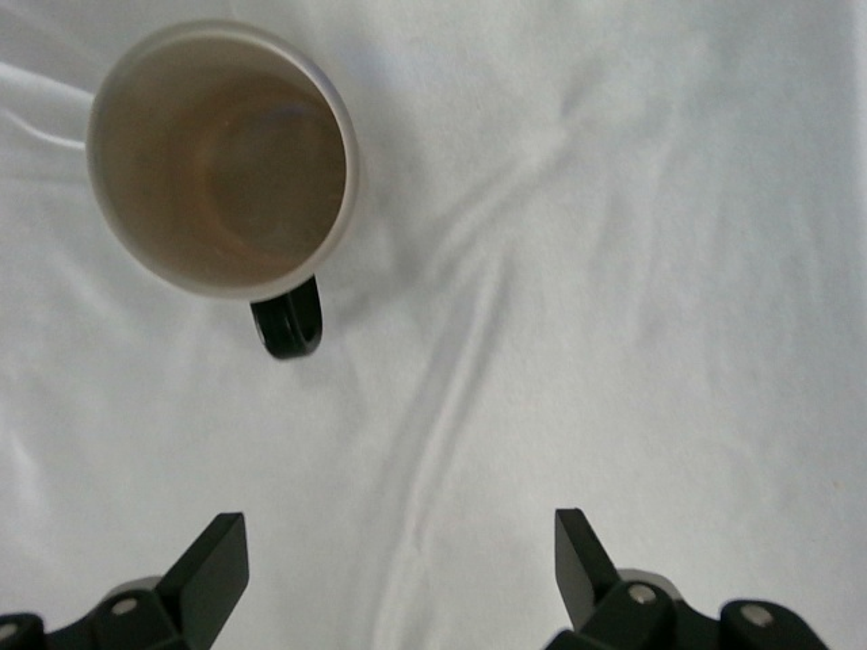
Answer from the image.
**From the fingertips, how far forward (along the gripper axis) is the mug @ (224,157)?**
That'd be 109mm.

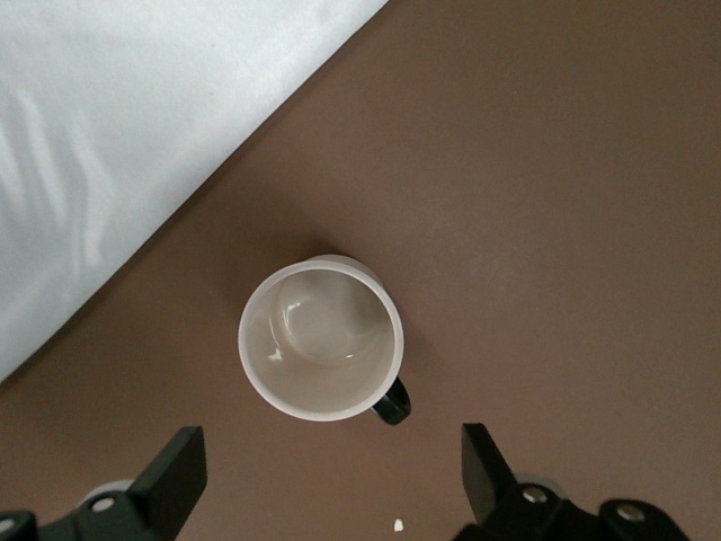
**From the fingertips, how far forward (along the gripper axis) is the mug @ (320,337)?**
That'd be 170mm.

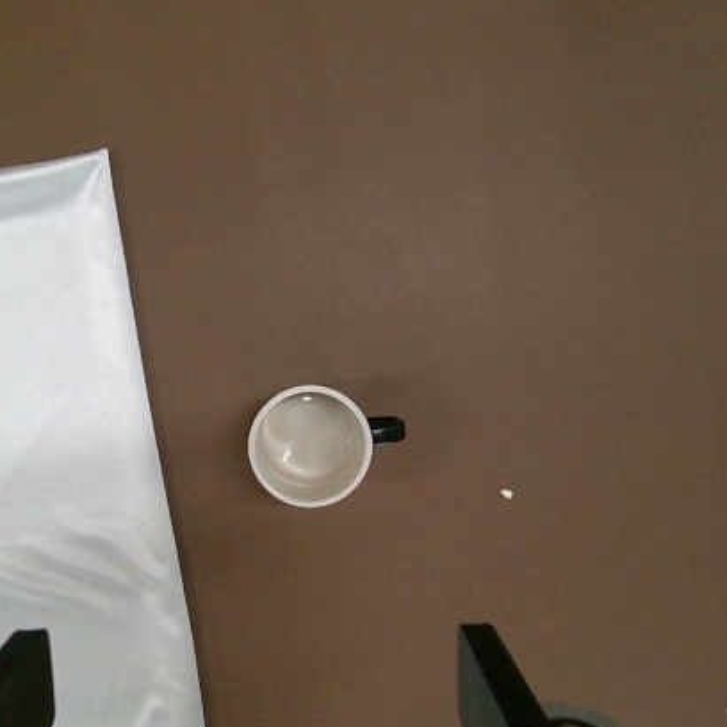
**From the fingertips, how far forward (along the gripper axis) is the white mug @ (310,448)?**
That'd be 446mm.

